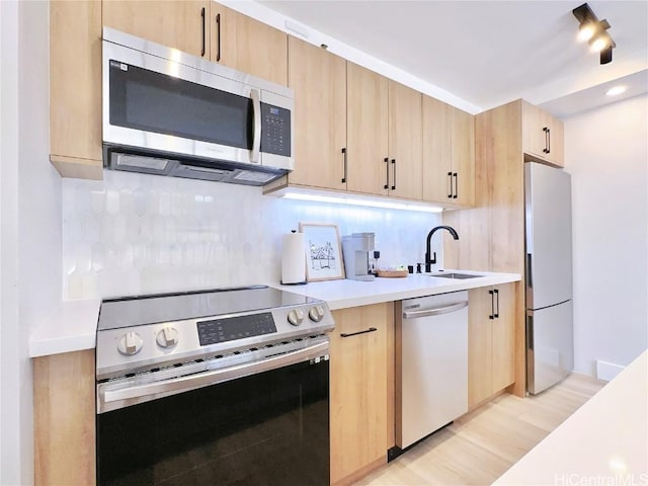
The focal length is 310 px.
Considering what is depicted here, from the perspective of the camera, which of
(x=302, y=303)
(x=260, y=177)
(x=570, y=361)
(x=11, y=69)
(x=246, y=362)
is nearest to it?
(x=11, y=69)

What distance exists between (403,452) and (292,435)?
2.93ft

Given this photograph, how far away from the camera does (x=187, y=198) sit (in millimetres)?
1600

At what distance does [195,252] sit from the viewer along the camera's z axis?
1.61m

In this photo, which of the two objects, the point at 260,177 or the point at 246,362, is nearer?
the point at 246,362

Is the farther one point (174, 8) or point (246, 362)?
point (174, 8)

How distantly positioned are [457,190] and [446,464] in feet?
5.99

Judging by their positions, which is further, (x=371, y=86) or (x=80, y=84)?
(x=371, y=86)

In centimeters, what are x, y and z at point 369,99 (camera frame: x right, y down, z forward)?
(27, -87, 191)

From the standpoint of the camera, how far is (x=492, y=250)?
2.57 m

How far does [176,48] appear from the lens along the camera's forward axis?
51.3 inches

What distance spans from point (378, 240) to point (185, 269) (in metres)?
1.39

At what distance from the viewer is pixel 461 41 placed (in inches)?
82.5

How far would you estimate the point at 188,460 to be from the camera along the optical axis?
38.6 inches

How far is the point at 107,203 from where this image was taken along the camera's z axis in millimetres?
1409

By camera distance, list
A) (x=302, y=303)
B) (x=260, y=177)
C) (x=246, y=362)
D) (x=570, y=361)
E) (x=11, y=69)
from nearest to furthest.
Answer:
(x=11, y=69) → (x=246, y=362) → (x=302, y=303) → (x=260, y=177) → (x=570, y=361)

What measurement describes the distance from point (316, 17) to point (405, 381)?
6.99ft

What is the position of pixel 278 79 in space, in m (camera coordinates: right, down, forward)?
(-0.22, -0.81, 1.56)

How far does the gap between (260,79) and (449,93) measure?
81.5 inches

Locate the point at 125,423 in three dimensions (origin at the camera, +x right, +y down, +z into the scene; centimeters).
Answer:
(-56, 51, 89)

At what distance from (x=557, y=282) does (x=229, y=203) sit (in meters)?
2.61

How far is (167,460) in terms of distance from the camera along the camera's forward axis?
95 cm

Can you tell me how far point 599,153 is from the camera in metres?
2.66
